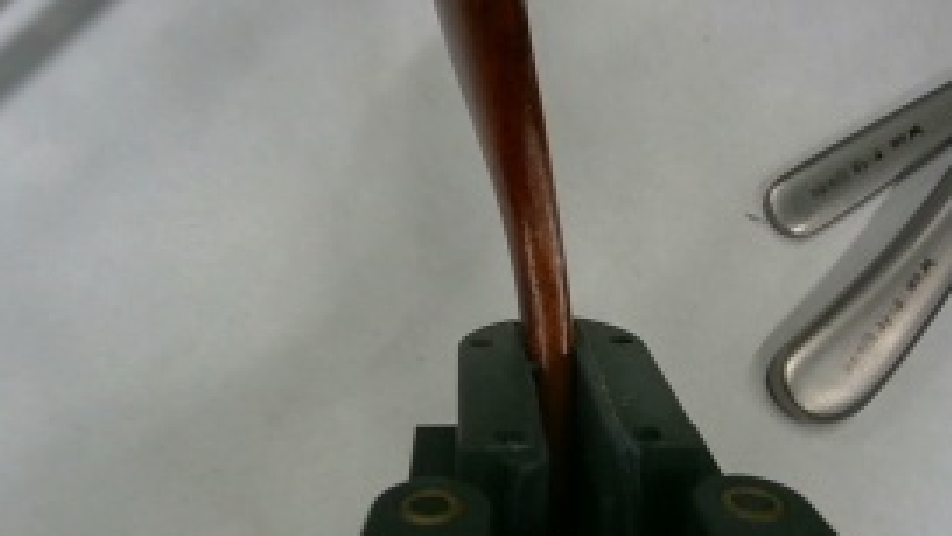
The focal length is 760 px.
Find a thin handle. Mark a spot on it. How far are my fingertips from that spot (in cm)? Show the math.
Where the fingertips would meet: at (547, 384), depth: about 11.4 cm
Thin handle: at (862, 166), depth: about 15.3 cm
Ahead = object depth - fingertip depth = 15.3 - 11.4 = 3.9 cm
Right of the fingertips: about 6.7 cm
Down from the fingertips: about -4.1 cm
Straight-line distance = sqrt(ahead^2 + right^2 + down^2) = sqrt(3.9^2 + 6.7^2 + (-4.1)^2) = 8.8 cm
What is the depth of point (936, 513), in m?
0.144
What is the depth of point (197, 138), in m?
0.133
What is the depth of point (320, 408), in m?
0.129
